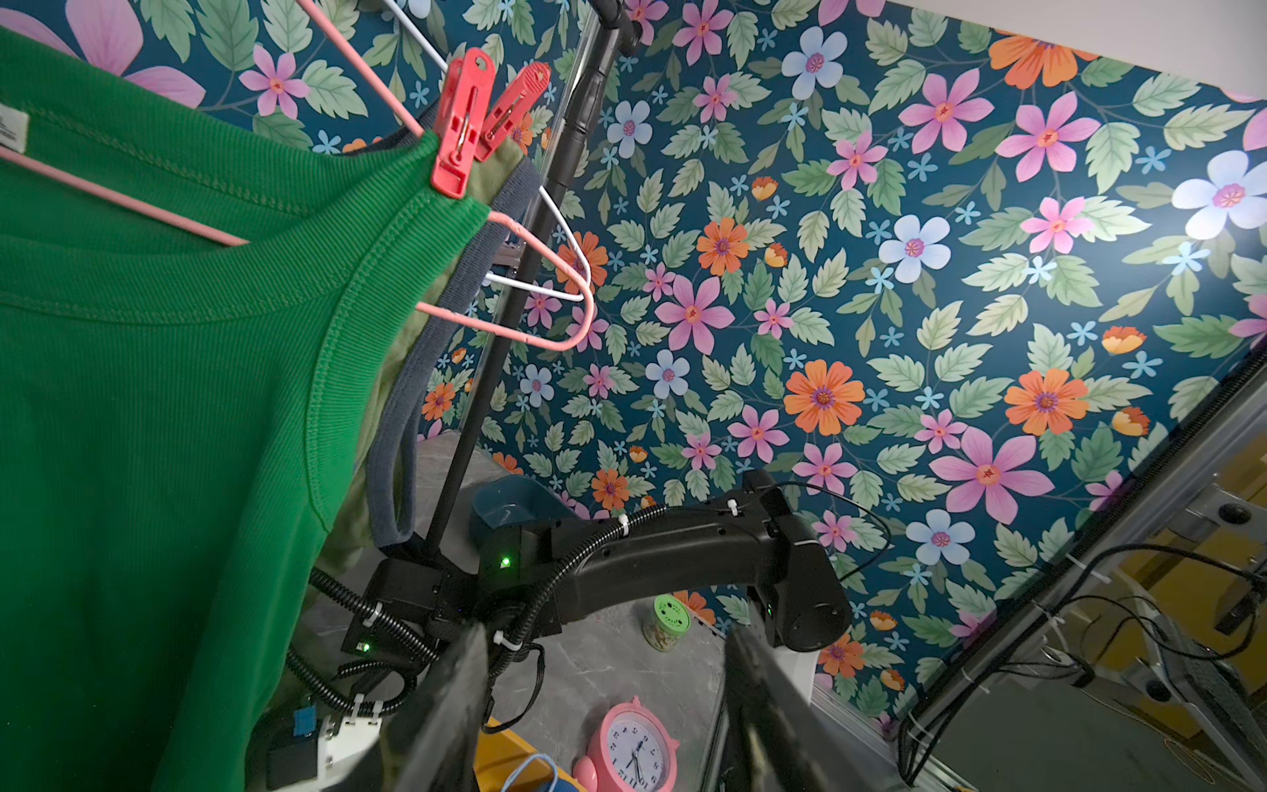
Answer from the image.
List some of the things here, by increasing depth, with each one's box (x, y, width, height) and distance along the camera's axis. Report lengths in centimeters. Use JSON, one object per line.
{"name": "red clothespin", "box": [432, 48, 64, 151], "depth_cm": 18.0}
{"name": "green tank top", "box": [0, 28, 488, 762], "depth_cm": 19.1}
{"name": "red clothespin", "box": [476, 61, 76, 101], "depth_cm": 24.5}
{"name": "black metal clothes rack", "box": [420, 0, 220, 558], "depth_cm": 42.4}
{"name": "pink alarm clock", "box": [573, 697, 107, 95], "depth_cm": 55.5}
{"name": "green spool", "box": [643, 595, 49, 56], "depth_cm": 73.6}

